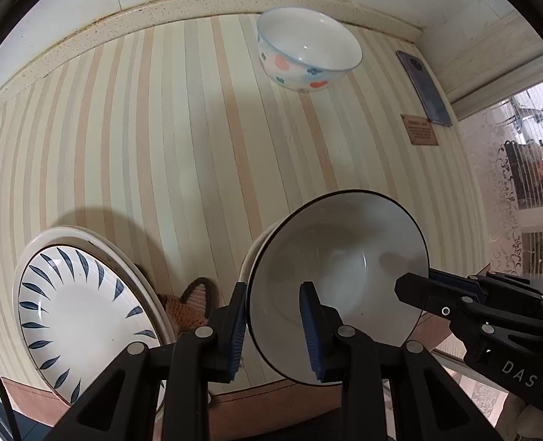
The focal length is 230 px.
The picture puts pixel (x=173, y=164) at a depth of 18.8 centimetres.
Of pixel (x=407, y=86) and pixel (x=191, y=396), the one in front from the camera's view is pixel (x=191, y=396).
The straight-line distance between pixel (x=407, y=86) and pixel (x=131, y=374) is 41.8 centimetres.
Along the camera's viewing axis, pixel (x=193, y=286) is 18.1 centimetres out.
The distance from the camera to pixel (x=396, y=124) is 24.4 centimetres.
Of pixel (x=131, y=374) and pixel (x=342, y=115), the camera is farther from pixel (x=342, y=115).
